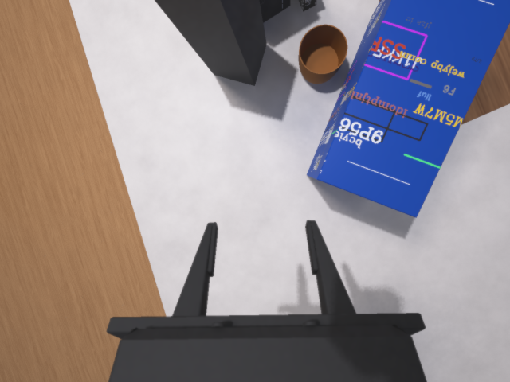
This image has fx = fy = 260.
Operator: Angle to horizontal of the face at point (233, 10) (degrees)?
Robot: 90
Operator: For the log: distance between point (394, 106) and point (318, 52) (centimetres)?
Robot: 18
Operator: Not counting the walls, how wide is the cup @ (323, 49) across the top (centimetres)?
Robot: 6
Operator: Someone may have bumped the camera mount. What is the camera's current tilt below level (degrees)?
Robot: 81
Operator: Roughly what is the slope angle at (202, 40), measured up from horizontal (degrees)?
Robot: 90
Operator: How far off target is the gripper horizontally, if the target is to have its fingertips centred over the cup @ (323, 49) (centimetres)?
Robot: 19
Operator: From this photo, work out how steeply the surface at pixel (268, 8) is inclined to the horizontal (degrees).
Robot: 90
